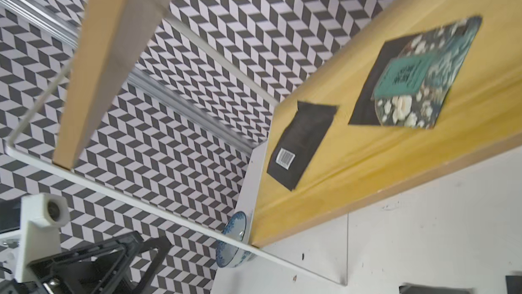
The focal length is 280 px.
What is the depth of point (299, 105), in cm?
31.3
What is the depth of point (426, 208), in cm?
34.0
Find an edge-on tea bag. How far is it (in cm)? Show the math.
Location: (300, 138)
Edges: (279, 182), (318, 104)
Size in pixels = √((318 - 279)² + (182 - 104)²) = 87 px
Actual size ≈ 8.3 cm
Depth = focal length · actual size / size in pixels = 280 · 8.3 / 87 = 26.7 cm
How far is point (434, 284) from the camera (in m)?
0.300
